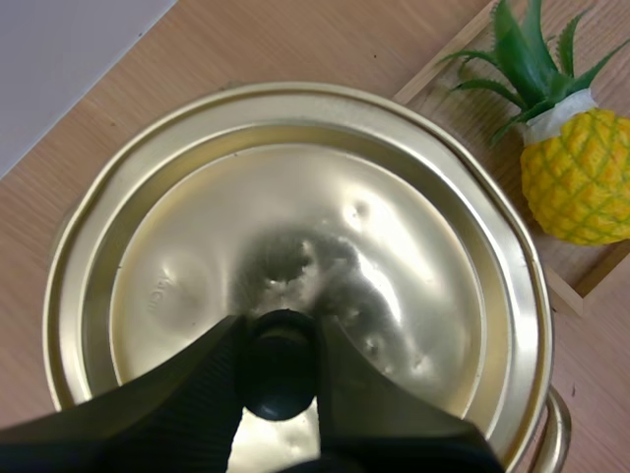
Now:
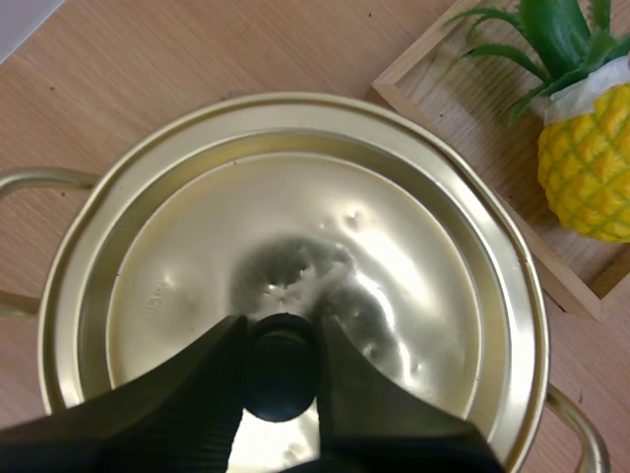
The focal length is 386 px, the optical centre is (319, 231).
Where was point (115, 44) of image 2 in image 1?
[164, 87]
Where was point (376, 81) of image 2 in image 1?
hidden
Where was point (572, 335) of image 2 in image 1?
[563, 333]
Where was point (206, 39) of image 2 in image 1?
[238, 80]
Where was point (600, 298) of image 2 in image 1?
[583, 297]
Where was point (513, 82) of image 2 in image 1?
[499, 110]
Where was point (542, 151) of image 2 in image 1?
[524, 168]
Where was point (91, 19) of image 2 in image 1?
[145, 67]
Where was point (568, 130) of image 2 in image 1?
[541, 150]
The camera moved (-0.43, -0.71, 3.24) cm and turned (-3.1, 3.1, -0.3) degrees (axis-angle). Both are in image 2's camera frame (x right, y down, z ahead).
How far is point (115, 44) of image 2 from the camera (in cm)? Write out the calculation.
Match in image 1: (164, 87)
Lens distortion: small
With the camera's turn undone = (164, 87) rotated by (3.1, -3.1, 0.3) degrees = (136, 58)
Parallax in x = 136 − 115 = 21 px
Pixels from centre = 136 − 319 = -183 px
Depth = (focal length × move right − pixels from centre × move ahead) / parallax = (386 × (-0.43) − (-183) × 3.24) / 21 = (-165.98 − (-592.92)) / 21 = 426.94 / 21 = 20.3 cm
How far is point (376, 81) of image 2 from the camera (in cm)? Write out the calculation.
Match in image 1: hidden, so can't triangulate
Estimated depth ≈ 18.1 cm
